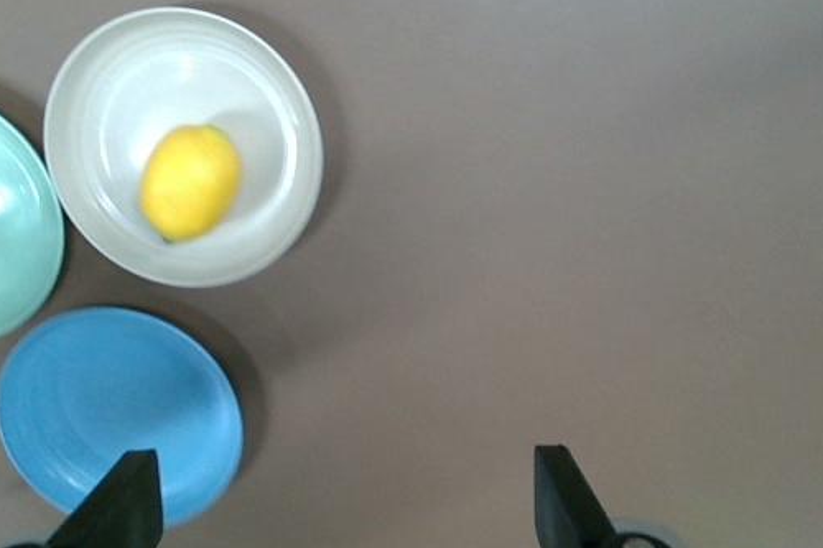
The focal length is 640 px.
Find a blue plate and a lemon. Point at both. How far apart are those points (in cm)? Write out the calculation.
Blue plate: at (102, 382), depth ≈ 51.6 cm
Lemon: at (191, 176), depth ≈ 41.0 cm
Gap in the image plane ≈ 19.2 cm
Depth gap = 51.6 − 41.0 = 10.6 cm
Total distance = √(gap in the image plane² + depth gap²) = √(19.2² + 10.6²) = 21.9 cm
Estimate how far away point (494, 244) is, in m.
0.482
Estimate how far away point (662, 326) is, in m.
0.492
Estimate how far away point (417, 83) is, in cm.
45.5
